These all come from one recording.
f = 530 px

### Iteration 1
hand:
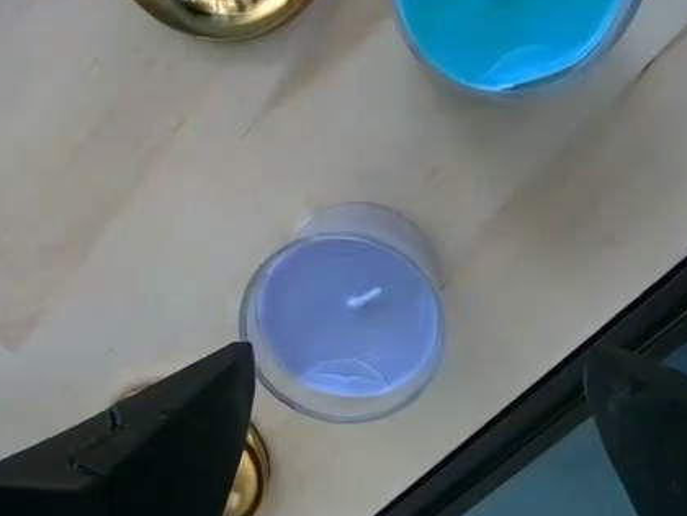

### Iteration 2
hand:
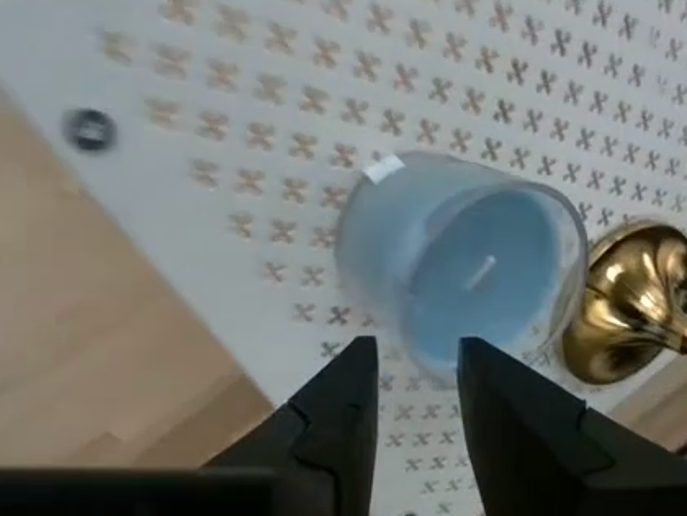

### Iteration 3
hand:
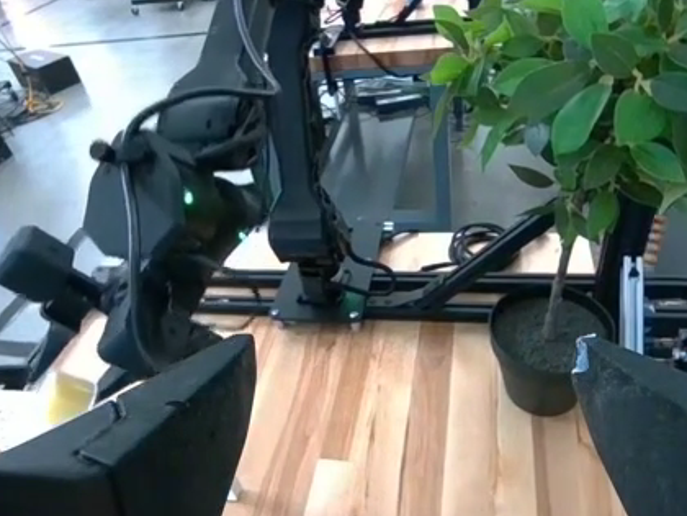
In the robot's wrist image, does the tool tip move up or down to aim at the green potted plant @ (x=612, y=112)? up
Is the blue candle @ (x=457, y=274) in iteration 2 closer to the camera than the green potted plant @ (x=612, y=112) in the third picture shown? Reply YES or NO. YES
